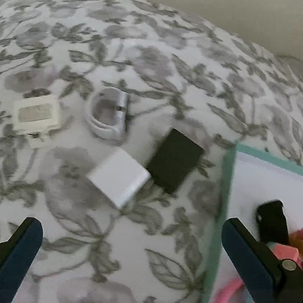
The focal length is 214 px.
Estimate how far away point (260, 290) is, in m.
0.06
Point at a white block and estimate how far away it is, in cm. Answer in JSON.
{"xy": [119, 180], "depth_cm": 18.7}
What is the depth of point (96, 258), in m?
0.18
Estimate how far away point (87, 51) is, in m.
0.28
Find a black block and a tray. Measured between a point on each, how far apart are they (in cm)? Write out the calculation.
Black block: pixel (174, 159), depth ≈ 19.9 cm
Tray: pixel (229, 191), depth ≈ 18.9 cm
Gap across the image ≈ 6.1 cm
Depth gap = 19.9 - 18.9 = 1.0 cm
Straight-line distance = sqrt(gap across the image^2 + depth gap^2) = sqrt(6.1^2 + 1.0^2) = 6.2 cm
